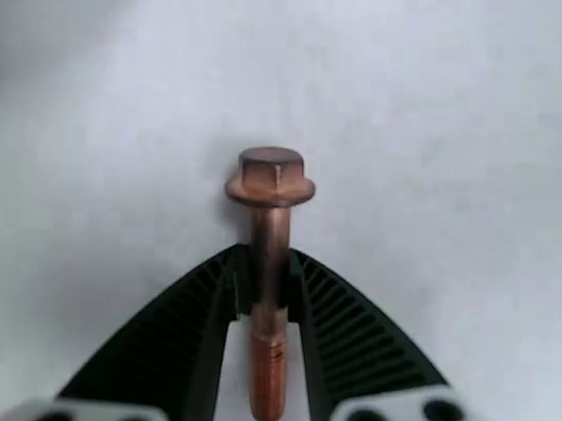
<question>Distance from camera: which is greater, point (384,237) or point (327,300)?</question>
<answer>Point (384,237)</answer>
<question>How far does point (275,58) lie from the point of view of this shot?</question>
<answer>12.7 cm</answer>
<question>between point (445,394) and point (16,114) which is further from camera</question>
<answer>Point (16,114)</answer>
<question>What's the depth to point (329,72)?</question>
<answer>12.9 cm</answer>
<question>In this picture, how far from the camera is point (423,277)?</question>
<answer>14.7 cm</answer>
